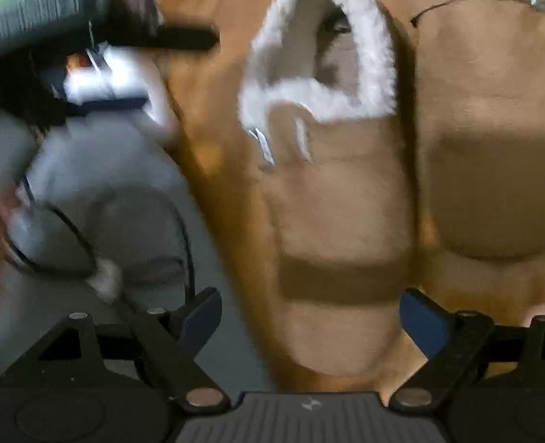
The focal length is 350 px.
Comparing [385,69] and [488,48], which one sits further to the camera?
[385,69]

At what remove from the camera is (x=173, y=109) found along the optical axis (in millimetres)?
430

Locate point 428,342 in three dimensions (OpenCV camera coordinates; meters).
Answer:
(0.048, 0.038, 0.099)

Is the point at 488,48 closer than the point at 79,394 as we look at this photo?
No

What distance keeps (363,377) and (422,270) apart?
0.264 ft

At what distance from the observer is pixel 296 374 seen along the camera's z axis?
9.82 inches

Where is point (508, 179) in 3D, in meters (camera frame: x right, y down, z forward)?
(0.104, -0.018, 0.133)

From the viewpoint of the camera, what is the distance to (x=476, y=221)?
0.490 feet

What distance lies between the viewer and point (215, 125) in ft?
1.191

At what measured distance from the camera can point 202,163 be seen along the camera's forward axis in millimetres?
366

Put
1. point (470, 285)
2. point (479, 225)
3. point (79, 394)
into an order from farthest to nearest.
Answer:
point (470, 285)
point (479, 225)
point (79, 394)

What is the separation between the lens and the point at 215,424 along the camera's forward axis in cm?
5.1

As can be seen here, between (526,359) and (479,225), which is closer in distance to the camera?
(526,359)

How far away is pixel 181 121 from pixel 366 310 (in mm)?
320

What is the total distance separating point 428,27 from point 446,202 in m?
0.087

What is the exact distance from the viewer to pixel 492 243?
0.490 feet

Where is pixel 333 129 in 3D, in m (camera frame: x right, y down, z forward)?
(0.030, -0.046, 0.172)

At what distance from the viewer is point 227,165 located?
1.109 ft

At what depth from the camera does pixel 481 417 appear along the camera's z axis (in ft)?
0.151

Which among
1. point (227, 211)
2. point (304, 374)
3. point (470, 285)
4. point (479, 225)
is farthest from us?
point (227, 211)

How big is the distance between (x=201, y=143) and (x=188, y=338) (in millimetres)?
302

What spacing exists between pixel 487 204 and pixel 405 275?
68mm

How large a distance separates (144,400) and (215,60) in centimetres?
40.1
